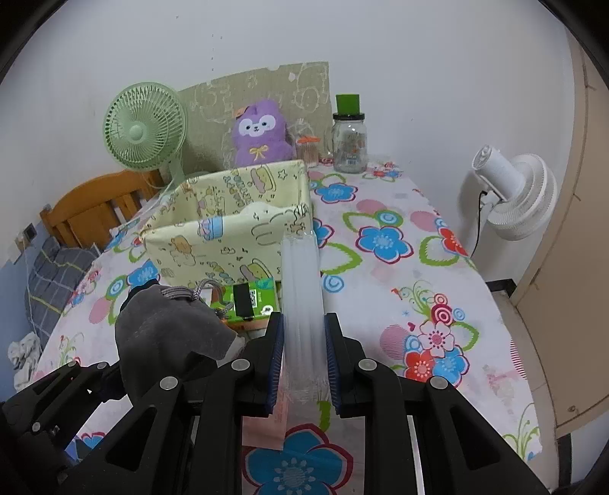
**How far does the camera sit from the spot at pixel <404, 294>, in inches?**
About 9.6 inches.

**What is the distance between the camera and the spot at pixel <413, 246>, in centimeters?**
About 30.0 centimeters.

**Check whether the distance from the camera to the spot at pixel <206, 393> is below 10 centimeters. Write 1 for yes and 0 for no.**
1

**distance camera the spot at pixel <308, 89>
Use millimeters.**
About 490 millimeters.

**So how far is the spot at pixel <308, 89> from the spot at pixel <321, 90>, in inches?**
About 1.4 inches.

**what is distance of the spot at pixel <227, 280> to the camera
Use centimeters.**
About 26.6 centimeters.

